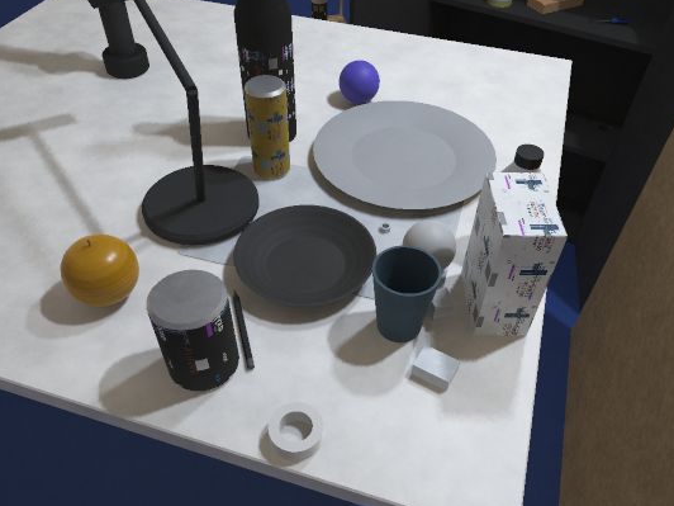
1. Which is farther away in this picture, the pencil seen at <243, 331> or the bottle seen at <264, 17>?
bottle
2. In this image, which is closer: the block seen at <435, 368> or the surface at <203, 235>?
block seen at <435, 368>
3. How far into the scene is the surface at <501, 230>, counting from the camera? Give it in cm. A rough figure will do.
55
